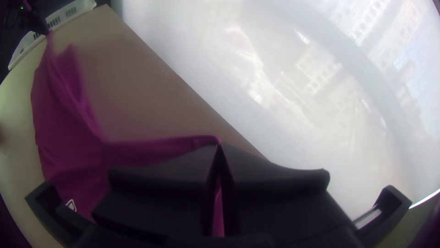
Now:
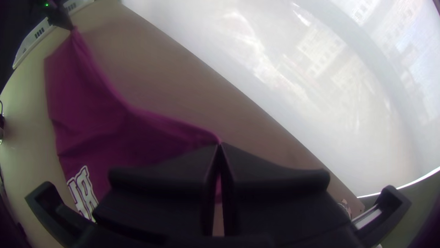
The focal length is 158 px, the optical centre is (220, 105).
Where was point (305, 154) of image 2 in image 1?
hidden
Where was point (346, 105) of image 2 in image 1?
[342, 122]
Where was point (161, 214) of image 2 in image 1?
on the gripper
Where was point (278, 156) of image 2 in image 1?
hidden
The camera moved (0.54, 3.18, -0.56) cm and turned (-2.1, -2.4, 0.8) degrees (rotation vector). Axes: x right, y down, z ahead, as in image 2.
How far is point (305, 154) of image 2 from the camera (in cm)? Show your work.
In image 1: hidden, so can't triangulate
Estimated depth ≈ 25.8 cm
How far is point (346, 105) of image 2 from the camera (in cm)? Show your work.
In image 1: (342, 122)
Lens distortion: too large to triangulate
Estimated depth ≈ 34.1 cm
